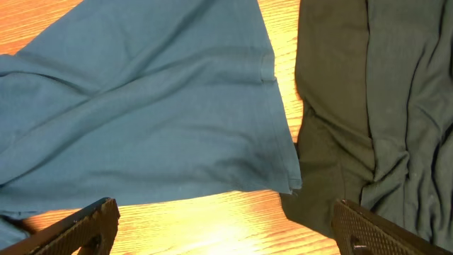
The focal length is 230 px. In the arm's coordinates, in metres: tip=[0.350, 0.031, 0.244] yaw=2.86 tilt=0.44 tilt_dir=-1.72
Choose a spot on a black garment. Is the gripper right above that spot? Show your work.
Black garment: pixel (335, 149)
Spot straight below the gripper: (236, 151)
Gap right in the image ~ 0.139 m
Gap up in the image ~ 0.007 m
Image right, in the arm's axes = (cos(yaw), sin(yaw)) = (cos(2.86), sin(2.86)) = (-0.961, 0.278)
Image up, in the arm's axes = (-sin(yaw), cos(yaw)) = (-0.278, -0.961)
Move = gap right * image right + gap up * image up = 0.139 * (-0.961, 0.278) + 0.007 * (-0.278, -0.961) = (-0.136, 0.032) m
New position = tip + move = (0.350, 0.031) + (-0.136, 0.032) = (0.214, 0.063) m
Length of the move = sqrt((-0.136)**2 + 0.032**2) = 0.140 m
Lined up (within 0.02 m)? 0.140 >= 0.02, so no
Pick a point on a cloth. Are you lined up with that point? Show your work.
Cloth: pixel (144, 121)
Spot straight below the gripper: (236, 151)
Gap right in the image ~ -0.145 m
Gap up in the image ~ 0.045 m
Image right, in the arm's axes = (cos(yaw), sin(yaw)) = (cos(2.86), sin(2.86)) = (-0.961, 0.278)
Image up, in the arm's axes = (-sin(yaw), cos(yaw)) = (-0.278, -0.961)
Move = gap right * image right + gap up * image up = -0.145 * (-0.961, 0.278) + 0.045 * (-0.278, -0.961) = (0.127, -0.084) m
New position = tip + move = (0.350, 0.031) + (0.127, -0.084) = (0.477, -0.053) m
Length of the move = sqrt(0.127**2 + (-0.084)**2) = 0.152 m
Lined up (within 0.02 m)? 0.152 >= 0.02, so no
